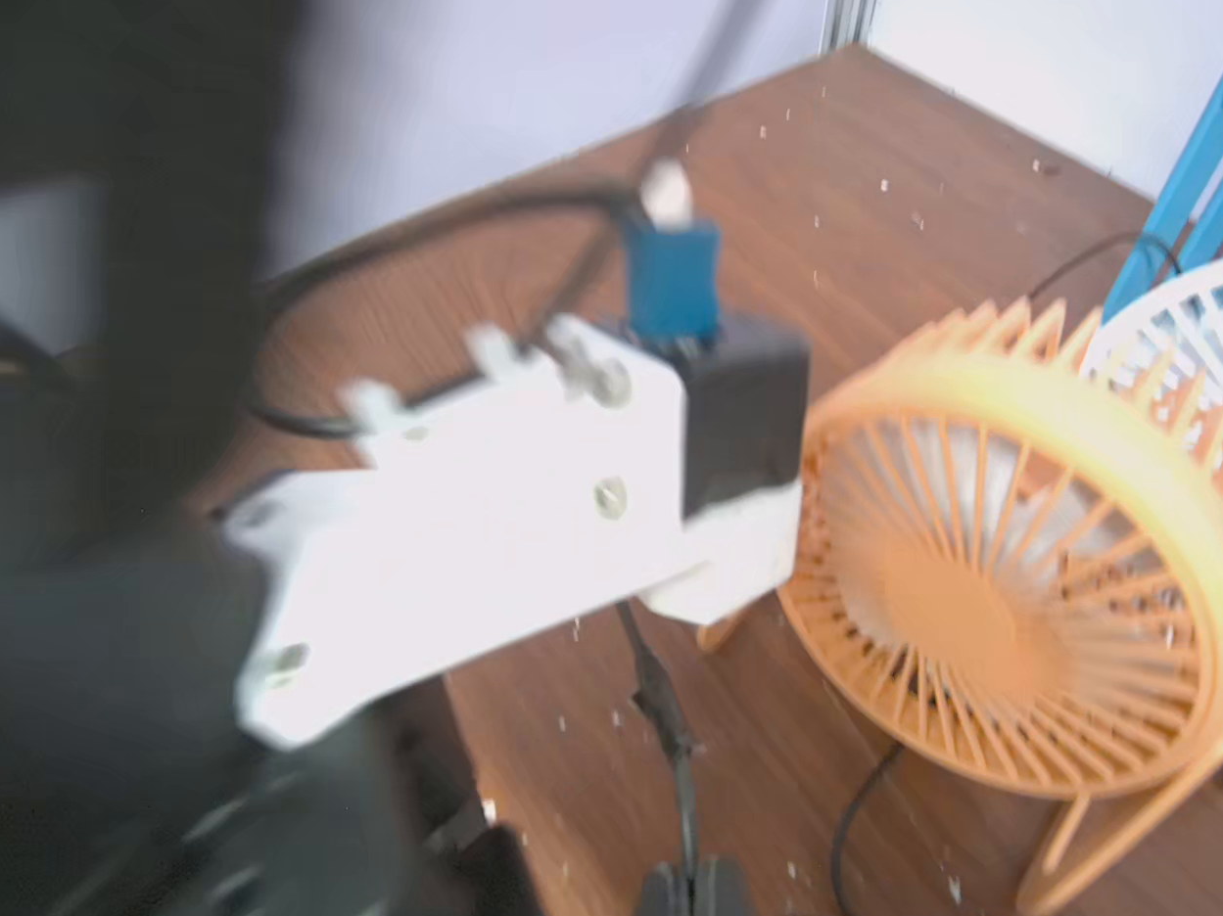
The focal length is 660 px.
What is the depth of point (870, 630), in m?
0.213
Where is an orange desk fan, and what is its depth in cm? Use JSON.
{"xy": [1016, 594], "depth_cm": 17.0}
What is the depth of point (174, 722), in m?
0.075
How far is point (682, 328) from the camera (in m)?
0.111
